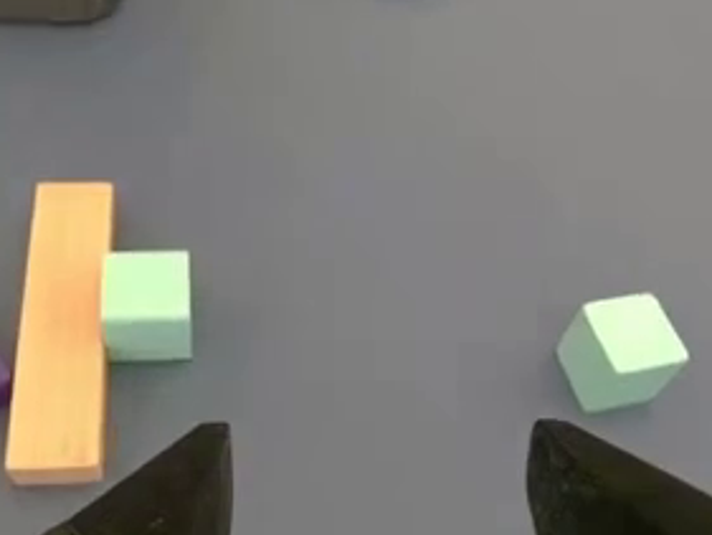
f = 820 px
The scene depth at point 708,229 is 36.7 cm.
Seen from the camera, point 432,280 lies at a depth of 32.9 cm.
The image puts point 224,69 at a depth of 38.3 cm.
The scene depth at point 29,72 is 36.5 cm.
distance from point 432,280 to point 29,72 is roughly 20.4 cm
